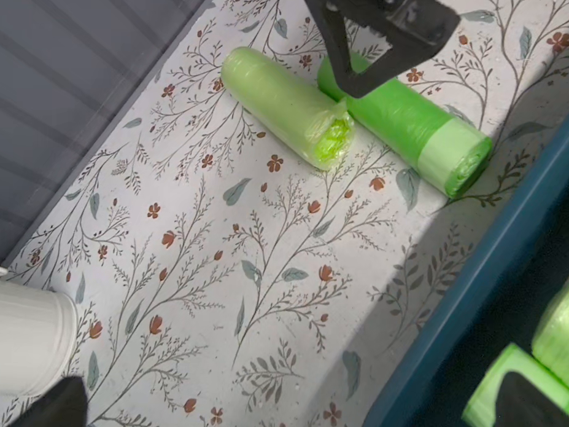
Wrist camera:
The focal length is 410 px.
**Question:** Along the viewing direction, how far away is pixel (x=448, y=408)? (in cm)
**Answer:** about 25.5 cm

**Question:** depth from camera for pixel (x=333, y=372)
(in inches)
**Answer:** about 11.7 in

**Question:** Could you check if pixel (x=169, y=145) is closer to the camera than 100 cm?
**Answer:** yep

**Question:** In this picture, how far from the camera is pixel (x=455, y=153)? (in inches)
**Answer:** about 10.4 in

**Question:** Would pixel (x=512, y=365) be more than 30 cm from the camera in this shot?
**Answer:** nope

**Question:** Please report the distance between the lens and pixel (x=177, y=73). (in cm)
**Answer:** about 48.6 cm

